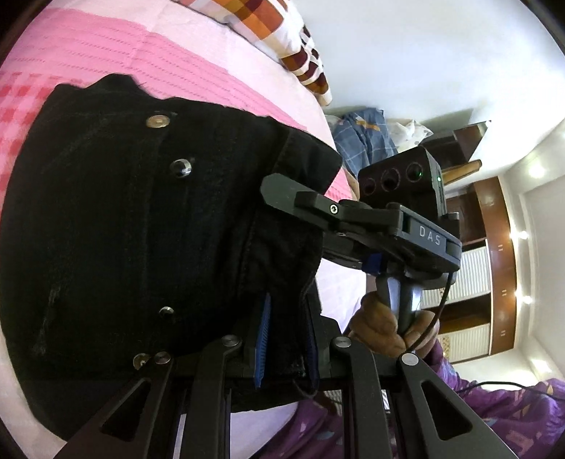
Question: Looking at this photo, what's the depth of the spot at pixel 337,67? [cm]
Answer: roughly 64cm

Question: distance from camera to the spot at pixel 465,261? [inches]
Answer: roughly 105in

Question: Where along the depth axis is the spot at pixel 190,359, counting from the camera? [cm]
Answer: roughly 7cm

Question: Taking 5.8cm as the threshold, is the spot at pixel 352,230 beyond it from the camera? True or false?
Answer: true

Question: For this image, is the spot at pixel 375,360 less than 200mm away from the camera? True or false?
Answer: true

